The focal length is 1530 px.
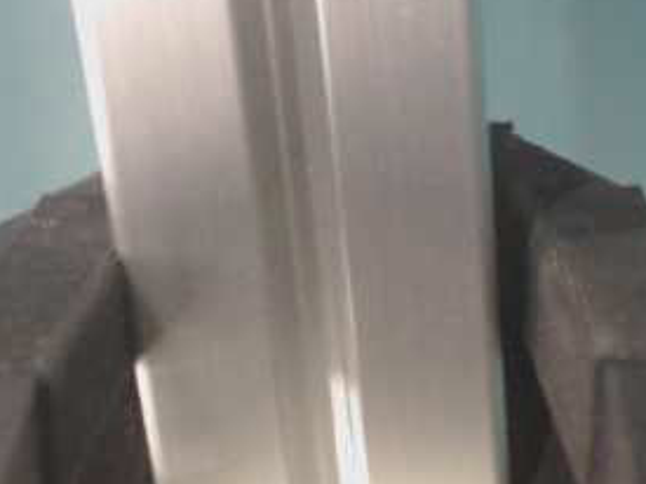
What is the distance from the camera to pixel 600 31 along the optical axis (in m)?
0.337

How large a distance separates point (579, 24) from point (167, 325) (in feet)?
0.760

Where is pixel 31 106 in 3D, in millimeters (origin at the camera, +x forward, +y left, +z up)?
(348, 67, 31)

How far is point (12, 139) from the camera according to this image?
1.155 feet

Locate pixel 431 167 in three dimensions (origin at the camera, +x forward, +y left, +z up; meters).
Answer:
(0.118, -0.008, 0.006)

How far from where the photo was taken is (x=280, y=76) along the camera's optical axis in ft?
0.387

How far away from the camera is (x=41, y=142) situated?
1.154 feet

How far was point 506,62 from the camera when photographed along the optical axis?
0.341 m

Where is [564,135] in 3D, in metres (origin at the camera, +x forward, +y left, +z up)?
(0.348, -0.055, 0.024)

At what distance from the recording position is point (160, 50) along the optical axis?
0.373 feet

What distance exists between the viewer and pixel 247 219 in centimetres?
11.8

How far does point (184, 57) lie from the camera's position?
0.373 ft

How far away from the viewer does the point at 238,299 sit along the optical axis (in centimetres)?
12.1
